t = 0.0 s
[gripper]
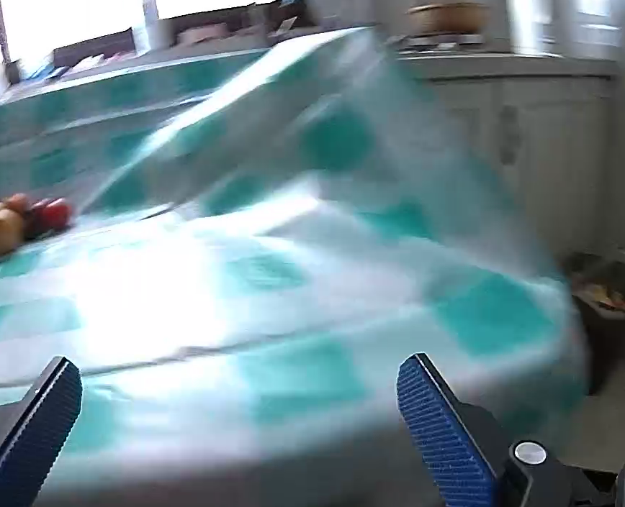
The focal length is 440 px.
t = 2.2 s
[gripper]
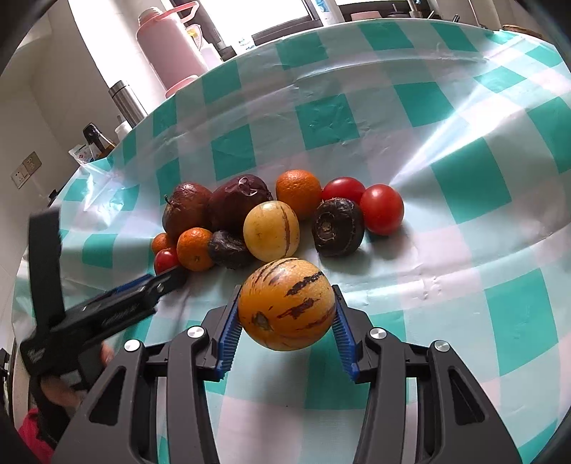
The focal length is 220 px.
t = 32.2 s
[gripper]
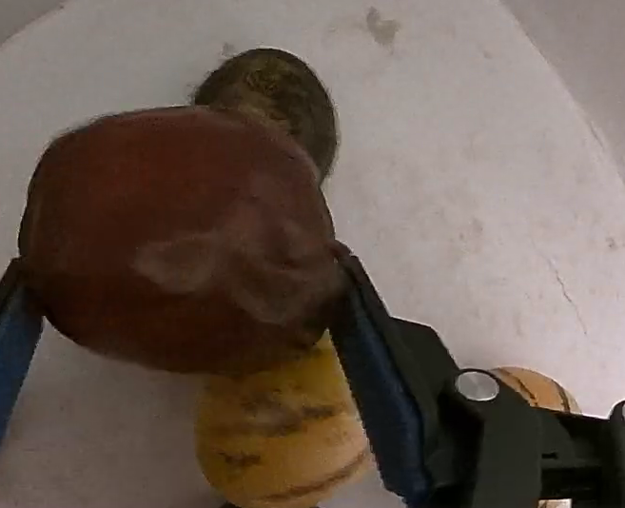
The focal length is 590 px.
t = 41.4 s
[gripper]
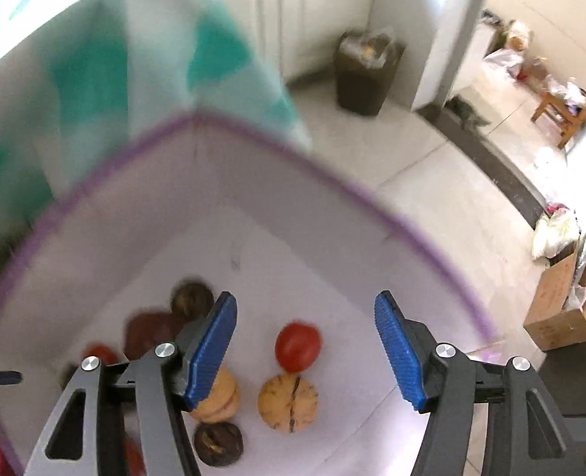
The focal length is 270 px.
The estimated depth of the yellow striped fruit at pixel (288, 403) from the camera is 158mm.
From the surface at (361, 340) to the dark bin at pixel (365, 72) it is 841mm.
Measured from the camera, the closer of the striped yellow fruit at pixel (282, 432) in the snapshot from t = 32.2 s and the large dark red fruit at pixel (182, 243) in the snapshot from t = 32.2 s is the large dark red fruit.
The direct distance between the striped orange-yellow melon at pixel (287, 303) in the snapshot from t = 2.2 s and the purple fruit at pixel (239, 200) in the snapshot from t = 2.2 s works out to 115mm.
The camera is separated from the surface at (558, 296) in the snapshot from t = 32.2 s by 183mm.
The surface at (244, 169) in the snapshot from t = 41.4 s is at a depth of 197mm.
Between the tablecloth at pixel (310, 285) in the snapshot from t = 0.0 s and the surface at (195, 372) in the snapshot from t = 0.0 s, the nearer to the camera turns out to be the surface at (195, 372) in the snapshot from t = 0.0 s.
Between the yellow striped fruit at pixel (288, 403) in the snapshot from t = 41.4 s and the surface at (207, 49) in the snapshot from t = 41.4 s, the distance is 243mm.
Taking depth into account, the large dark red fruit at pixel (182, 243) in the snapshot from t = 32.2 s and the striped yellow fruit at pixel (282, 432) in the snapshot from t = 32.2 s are 56mm apart.
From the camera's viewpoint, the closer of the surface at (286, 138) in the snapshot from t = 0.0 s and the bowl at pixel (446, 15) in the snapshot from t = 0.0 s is the surface at (286, 138) in the snapshot from t = 0.0 s.
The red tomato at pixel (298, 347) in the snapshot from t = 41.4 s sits 187mm from the camera.
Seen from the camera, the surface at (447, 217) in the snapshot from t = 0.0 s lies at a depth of 308mm.
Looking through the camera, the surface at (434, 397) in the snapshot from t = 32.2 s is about 90mm away.
